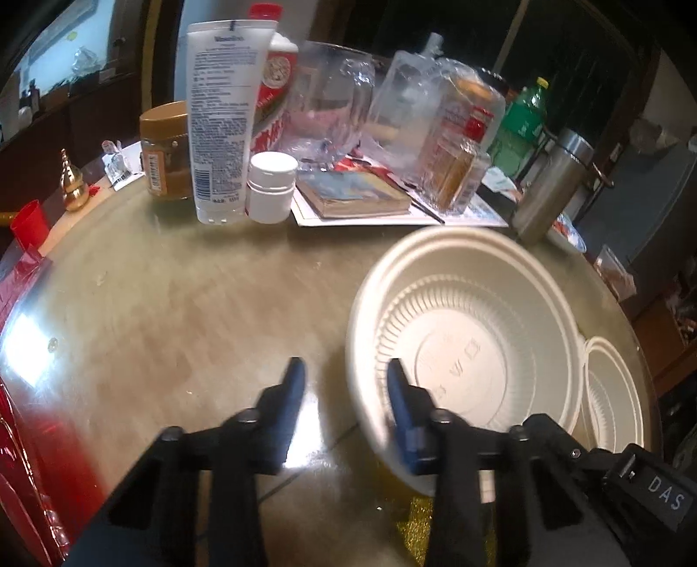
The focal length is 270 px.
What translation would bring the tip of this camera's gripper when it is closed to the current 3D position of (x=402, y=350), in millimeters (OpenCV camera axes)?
(33, -3, 19)

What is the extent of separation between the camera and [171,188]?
17.9 cm

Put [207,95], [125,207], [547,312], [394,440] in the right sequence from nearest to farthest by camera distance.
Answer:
[394,440] < [207,95] < [547,312] < [125,207]

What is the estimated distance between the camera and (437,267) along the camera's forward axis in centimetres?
15.5

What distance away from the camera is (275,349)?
0.561ft

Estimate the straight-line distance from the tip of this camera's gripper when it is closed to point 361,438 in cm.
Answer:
5.8

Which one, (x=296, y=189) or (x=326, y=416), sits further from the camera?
(x=296, y=189)

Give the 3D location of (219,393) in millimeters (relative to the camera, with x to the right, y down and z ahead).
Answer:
(-77, 60, 143)

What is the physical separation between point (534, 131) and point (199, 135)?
70.7cm

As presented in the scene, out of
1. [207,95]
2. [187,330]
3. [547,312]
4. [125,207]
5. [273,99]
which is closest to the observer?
[207,95]

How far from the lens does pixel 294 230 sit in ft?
0.799

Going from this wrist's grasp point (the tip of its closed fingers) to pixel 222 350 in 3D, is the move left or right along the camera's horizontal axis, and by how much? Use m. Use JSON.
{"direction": "left", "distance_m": 0.080}

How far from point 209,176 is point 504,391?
0.247 meters

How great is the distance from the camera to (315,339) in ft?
0.603

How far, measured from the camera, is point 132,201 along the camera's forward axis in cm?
21.5

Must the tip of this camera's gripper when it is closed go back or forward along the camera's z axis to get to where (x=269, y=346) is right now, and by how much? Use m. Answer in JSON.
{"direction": "forward", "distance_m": 0.041}

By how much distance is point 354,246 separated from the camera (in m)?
0.250

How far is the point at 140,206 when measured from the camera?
21.5cm

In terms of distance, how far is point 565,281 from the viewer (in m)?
0.347

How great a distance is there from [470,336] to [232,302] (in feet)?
0.551

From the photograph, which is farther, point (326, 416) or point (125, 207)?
point (125, 207)

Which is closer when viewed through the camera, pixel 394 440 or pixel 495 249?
pixel 394 440

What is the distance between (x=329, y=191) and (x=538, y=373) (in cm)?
21.8

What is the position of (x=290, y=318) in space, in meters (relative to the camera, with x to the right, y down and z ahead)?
(-0.039, 0.016, 0.188)

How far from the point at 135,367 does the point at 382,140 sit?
1.089 feet

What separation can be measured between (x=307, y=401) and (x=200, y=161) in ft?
0.573

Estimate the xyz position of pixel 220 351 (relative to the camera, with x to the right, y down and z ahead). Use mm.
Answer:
(-82, 37, 160)
